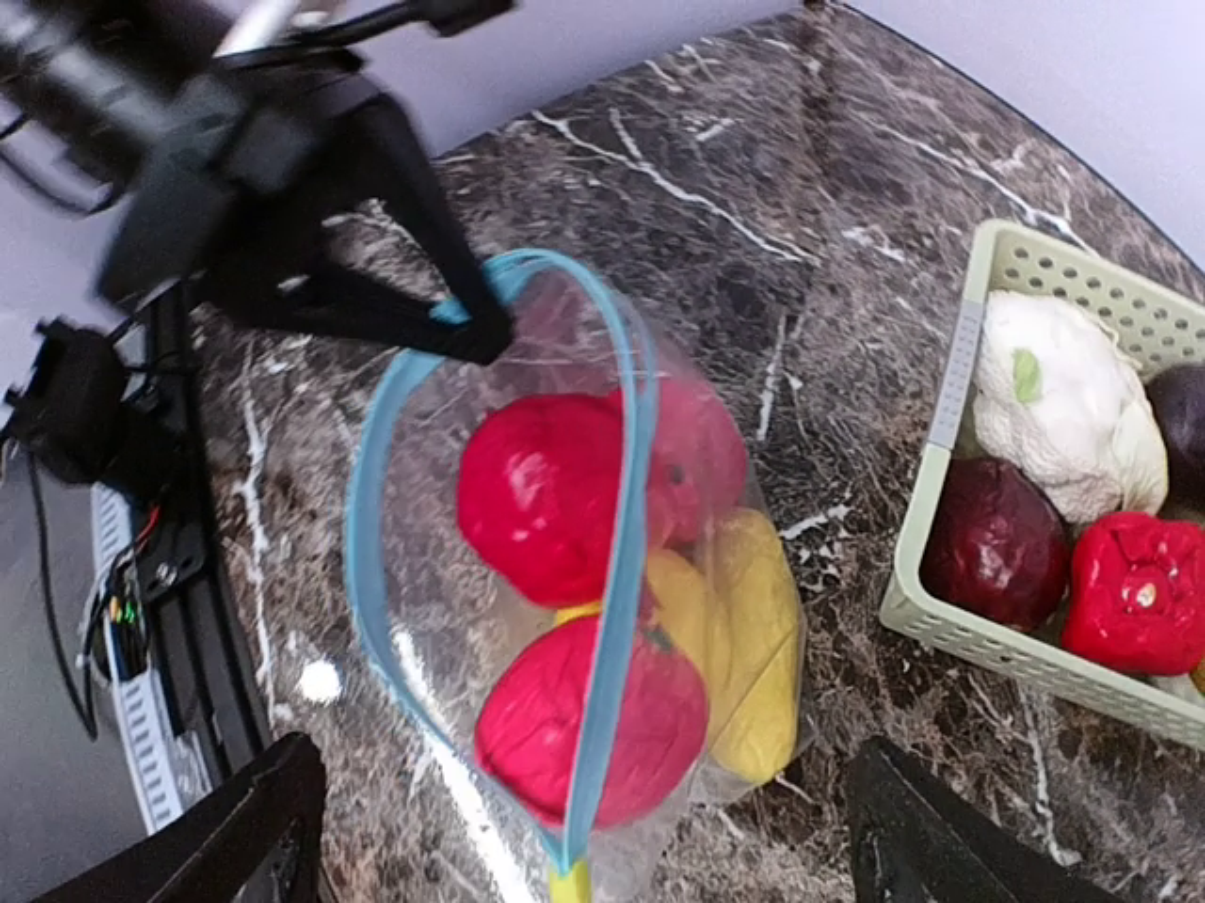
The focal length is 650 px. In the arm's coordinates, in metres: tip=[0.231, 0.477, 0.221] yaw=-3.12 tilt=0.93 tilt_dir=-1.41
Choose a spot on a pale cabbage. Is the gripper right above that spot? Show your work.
Pale cabbage: pixel (1064, 396)
Going straight down, the gripper lands at: (635, 770)
Offset right in the image: about 0.189 m
Offset up in the image: about 0.128 m
Image right, in the arm's axes = (cos(yaw), sin(yaw)) = (cos(-3.12), sin(-3.12)) = (-1.000, -0.022)
Image up, in the arm's axes = (-sin(yaw), cos(yaw)) = (0.022, -1.000)
Move = offset right * image right + offset up * image up = 0.189 * (-1.000, -0.022) + 0.128 * (0.022, -1.000) = (-0.186, -0.132) m
Goal = tip + move = (0.231, 0.477) + (-0.186, -0.132) = (0.045, 0.345) m
Length of the move = sqrt((-0.186)^2 + (-0.132)^2) = 0.228 m
Lined up (within 0.02 m)? 0.228 >= 0.02, so no
